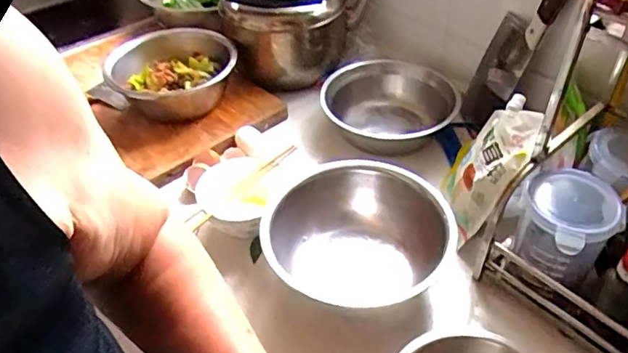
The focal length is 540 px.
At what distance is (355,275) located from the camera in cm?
71.9

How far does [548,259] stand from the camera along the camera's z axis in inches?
23.75

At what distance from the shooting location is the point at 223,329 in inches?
14.78

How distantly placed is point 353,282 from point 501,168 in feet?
0.79

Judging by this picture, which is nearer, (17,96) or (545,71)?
(17,96)

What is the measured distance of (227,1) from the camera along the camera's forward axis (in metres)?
0.92

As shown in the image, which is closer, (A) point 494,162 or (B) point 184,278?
(B) point 184,278

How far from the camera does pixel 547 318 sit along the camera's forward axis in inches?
24.55

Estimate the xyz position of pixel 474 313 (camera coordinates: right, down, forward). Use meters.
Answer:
(0.201, 0.171, 0.670)

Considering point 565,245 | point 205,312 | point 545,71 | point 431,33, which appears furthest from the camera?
point 431,33

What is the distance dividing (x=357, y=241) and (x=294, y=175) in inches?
5.05

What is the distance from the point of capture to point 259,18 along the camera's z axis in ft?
2.93

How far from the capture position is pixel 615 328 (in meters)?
0.56

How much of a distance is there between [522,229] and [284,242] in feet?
1.05

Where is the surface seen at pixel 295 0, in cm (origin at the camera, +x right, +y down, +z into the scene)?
(-3.0, -28.3, 85.9)

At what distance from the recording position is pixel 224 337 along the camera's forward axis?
372 mm

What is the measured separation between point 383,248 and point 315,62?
1.308 feet

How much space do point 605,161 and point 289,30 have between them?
1.766 ft

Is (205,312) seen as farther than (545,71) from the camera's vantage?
No

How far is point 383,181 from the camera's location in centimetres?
73.2

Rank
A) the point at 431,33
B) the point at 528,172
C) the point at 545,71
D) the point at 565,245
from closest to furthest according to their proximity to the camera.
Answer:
the point at 565,245, the point at 528,172, the point at 545,71, the point at 431,33

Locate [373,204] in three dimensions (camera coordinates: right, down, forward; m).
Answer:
(0.079, 0.038, 0.719)

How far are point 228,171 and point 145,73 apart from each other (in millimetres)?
255
